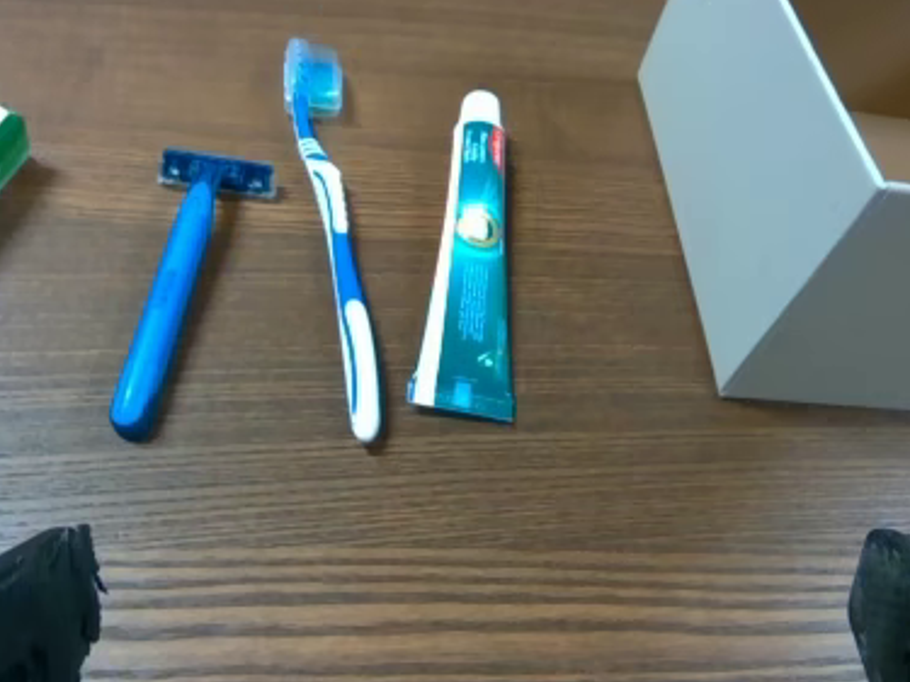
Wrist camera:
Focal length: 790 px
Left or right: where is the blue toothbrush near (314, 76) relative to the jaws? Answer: The blue toothbrush near (314, 76)? left.
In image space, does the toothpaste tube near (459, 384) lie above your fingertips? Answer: Yes.
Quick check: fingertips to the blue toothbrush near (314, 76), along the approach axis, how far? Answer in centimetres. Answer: Close to 26.7cm.
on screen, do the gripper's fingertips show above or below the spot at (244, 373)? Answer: In the image, the gripper's fingertips are below the spot at (244, 373).
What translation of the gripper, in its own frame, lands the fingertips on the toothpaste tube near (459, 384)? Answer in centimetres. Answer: It's 0.6cm to the left, 6.7cm down and 14.3cm forward in the gripper's frame.
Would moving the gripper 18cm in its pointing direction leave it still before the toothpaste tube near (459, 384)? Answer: No.
